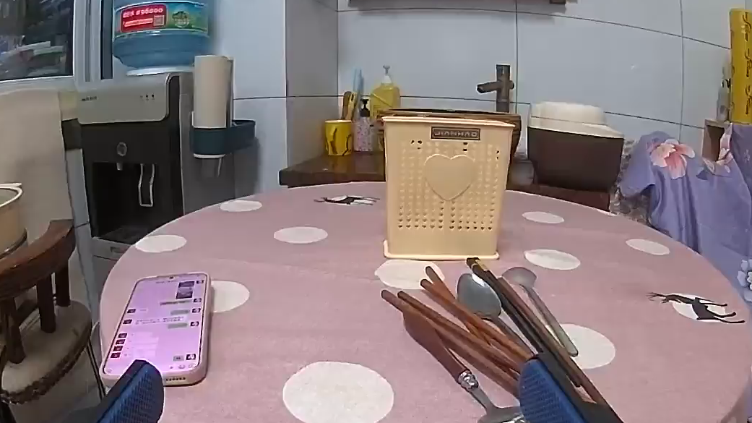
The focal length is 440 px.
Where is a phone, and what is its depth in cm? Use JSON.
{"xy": [165, 318], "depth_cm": 33.2}
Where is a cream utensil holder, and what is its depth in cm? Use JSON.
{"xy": [446, 165], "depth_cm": 45.6}
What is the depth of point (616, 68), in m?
1.143
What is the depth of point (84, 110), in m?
0.949
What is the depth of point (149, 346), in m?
0.292
